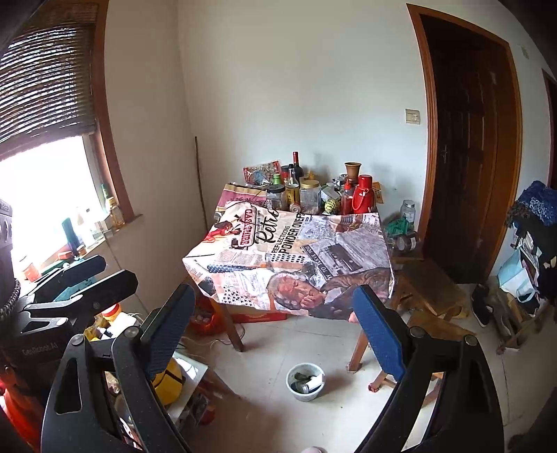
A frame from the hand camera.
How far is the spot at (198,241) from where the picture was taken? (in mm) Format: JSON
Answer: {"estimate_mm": 1496}
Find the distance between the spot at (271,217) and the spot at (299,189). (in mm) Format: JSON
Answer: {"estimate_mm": 215}
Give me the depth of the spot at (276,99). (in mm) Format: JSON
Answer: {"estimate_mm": 1071}
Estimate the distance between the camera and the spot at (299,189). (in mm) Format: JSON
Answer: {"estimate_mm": 1078}
